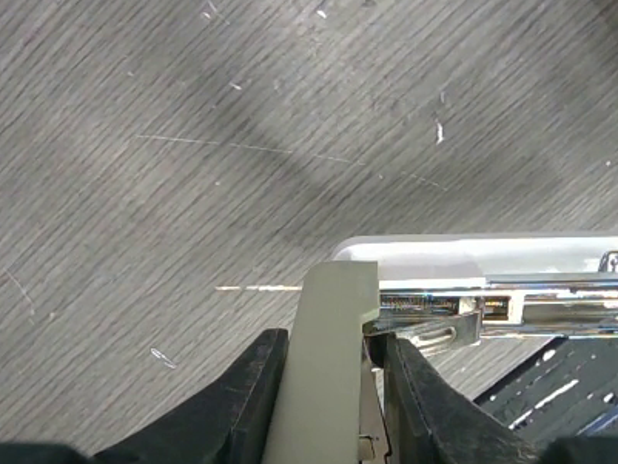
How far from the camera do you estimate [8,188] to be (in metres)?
0.198

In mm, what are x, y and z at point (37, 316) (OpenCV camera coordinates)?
(-97, 30, 219)

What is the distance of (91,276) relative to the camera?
21.6 centimetres

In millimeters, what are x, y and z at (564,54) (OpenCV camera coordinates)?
(88, -61, 208)

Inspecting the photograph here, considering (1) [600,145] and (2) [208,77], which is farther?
(1) [600,145]

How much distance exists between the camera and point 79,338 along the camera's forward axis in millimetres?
225

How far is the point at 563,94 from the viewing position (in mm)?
215

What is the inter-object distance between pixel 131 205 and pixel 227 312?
54 millimetres

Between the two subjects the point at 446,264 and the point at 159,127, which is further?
the point at 159,127

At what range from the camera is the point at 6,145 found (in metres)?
0.192

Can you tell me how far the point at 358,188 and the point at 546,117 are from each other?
7.3 centimetres

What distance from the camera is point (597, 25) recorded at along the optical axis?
205 millimetres

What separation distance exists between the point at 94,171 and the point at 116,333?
0.063m

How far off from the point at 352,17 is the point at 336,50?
11mm

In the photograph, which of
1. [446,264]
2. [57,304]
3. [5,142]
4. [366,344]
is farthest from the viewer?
[57,304]

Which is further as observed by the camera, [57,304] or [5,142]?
[57,304]

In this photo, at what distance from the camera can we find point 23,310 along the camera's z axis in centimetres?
21.7

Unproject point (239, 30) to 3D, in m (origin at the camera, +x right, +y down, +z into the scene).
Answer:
(-0.021, -0.061, 0.189)

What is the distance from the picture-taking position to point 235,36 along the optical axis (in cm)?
18.9

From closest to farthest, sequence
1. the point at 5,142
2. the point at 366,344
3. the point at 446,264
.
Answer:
the point at 366,344 → the point at 446,264 → the point at 5,142

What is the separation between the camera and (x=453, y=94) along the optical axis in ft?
0.683

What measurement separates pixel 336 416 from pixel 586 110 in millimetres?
172

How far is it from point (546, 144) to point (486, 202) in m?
0.030
